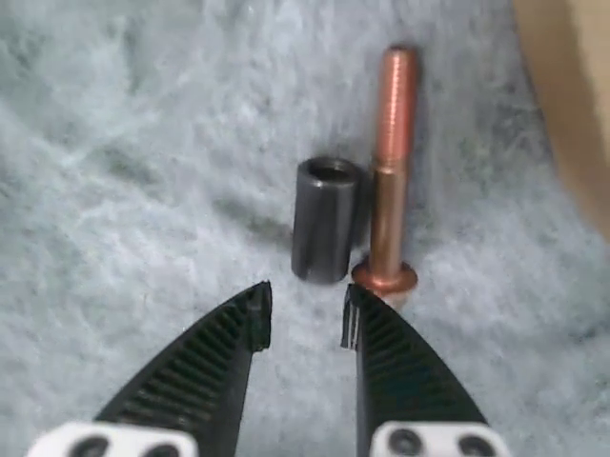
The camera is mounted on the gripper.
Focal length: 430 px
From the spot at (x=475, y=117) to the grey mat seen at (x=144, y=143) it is 3.8 inches.
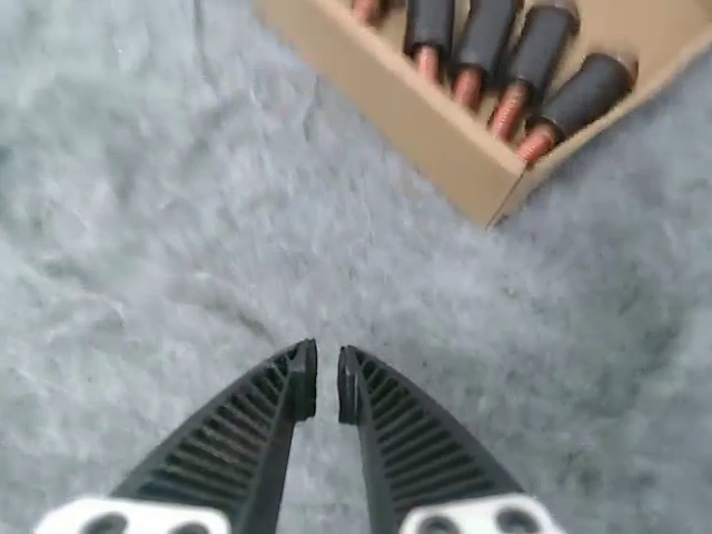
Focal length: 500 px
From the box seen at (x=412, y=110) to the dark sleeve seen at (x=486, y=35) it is 1.8 inches.
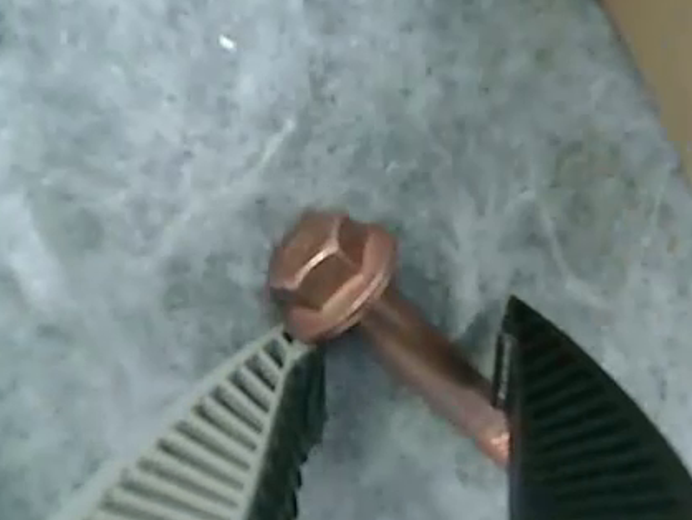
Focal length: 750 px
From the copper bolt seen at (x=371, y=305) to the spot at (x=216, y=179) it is 1.2 inches.
